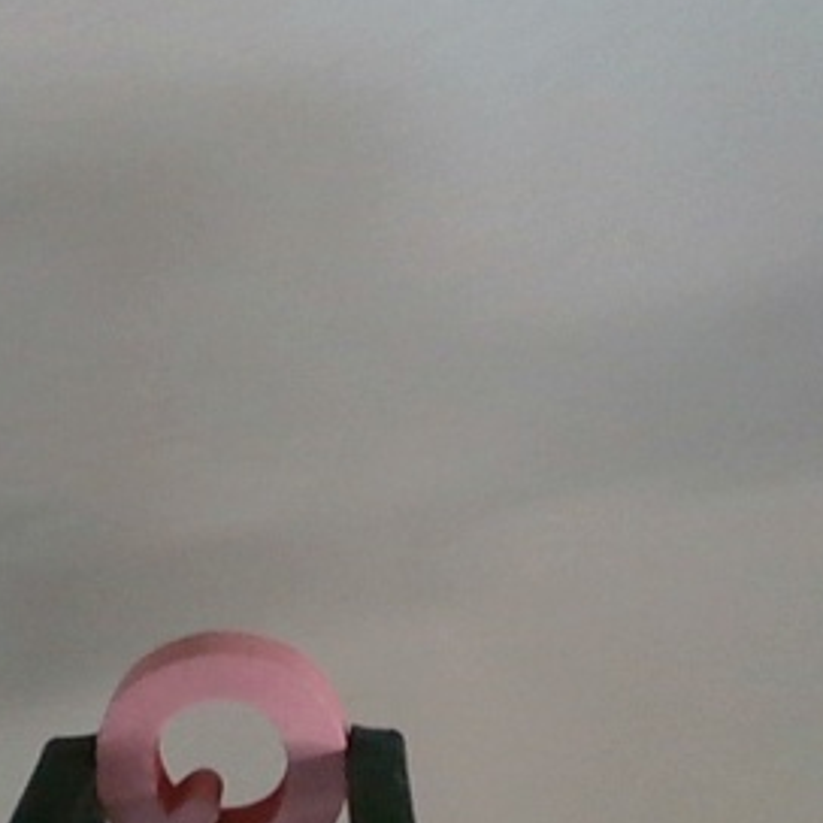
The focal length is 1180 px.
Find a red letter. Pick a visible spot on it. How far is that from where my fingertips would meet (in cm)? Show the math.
Where the fingertips would meet: pixel (220, 794), depth ≈ 16.4 cm
Red letter: pixel (222, 670), depth ≈ 14.5 cm
Forward = object depth − fingertip depth = 14.5 − 16.4 = -1.9 cm
Right of the fingertips ≈ 0.2 cm
Down from the fingertips ≈ -2.2 cm
Straight-line distance = √(forward² + right² + down²) = √((-1.9)² + 0.2² + (-2.2)²) = 2.9 cm
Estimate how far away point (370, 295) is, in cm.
25.1
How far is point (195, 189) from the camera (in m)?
0.244
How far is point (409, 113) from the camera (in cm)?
24.1
